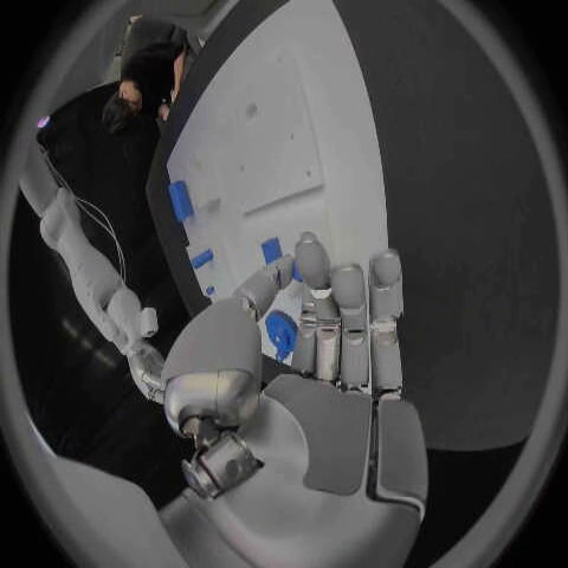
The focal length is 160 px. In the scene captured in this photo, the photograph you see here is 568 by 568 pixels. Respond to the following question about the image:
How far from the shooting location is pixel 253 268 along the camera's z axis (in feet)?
0.723

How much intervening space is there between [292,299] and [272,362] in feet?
0.589

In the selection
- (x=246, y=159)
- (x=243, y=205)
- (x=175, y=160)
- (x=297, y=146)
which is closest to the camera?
(x=297, y=146)

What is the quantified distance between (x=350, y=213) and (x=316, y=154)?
0.050 metres

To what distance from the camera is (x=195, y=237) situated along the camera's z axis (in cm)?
29.7

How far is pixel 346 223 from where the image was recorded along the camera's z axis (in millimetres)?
132

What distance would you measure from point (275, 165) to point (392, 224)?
0.377 feet

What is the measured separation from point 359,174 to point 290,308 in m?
0.153

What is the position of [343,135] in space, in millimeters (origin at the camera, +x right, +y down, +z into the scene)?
(46, -97, 102)

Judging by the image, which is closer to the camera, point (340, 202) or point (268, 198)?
point (340, 202)

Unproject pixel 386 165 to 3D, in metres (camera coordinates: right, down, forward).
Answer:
(0.079, -0.076, 0.097)

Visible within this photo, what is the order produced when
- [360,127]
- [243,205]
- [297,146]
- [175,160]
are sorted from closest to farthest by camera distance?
[360,127] → [297,146] → [243,205] → [175,160]

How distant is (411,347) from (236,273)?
0.260 metres

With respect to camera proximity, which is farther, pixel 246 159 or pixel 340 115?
pixel 246 159

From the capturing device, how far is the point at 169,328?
888mm

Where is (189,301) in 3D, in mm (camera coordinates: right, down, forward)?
(-371, 50, 546)

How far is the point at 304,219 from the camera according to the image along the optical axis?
14.7 centimetres

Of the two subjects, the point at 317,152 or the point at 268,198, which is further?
the point at 268,198

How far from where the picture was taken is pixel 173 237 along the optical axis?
40.8 cm

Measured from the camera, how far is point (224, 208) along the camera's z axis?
0.211 m

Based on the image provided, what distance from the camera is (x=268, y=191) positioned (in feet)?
0.502

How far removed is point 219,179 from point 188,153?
0.324 feet

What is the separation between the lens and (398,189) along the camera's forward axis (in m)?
0.100
